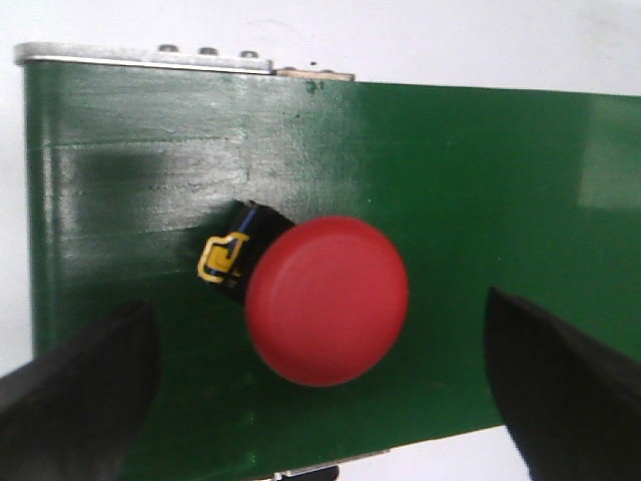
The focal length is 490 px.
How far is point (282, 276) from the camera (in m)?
0.129
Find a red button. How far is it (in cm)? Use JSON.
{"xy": [326, 303], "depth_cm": 13.2}
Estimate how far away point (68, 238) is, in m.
0.161
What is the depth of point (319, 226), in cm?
13.6
